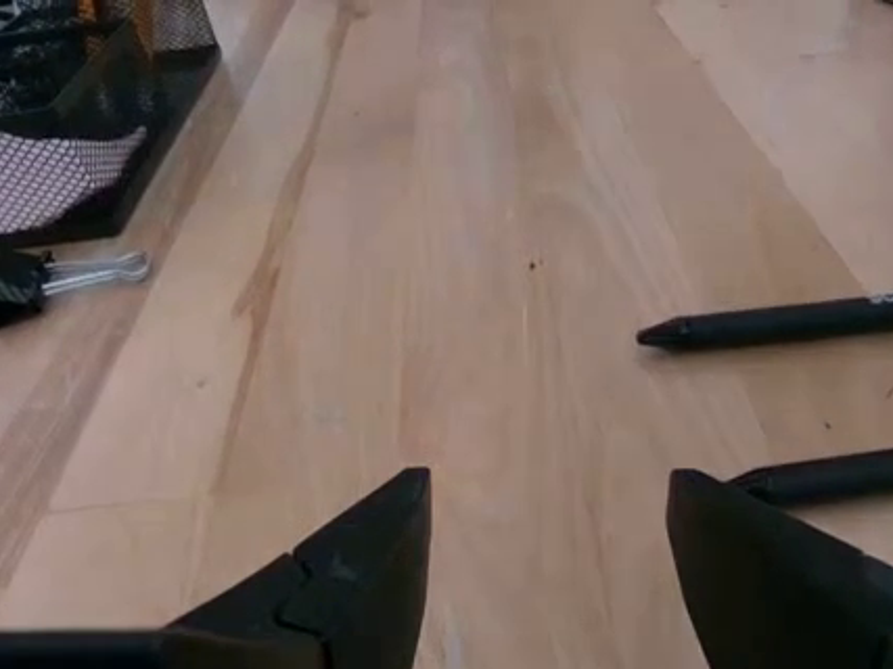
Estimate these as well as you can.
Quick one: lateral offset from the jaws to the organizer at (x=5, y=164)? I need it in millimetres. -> Left: 224 millimetres.
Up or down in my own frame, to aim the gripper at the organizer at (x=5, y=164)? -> Up.
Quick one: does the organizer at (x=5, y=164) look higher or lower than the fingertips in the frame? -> Higher.
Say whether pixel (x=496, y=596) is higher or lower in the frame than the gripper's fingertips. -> Lower.
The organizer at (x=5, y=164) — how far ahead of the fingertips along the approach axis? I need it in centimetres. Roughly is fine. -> 21 centimetres.
